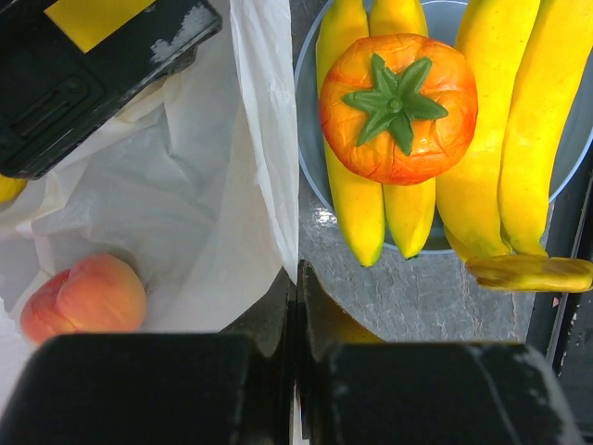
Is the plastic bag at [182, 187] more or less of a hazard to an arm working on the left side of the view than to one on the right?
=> more
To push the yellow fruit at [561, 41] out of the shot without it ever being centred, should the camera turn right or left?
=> left
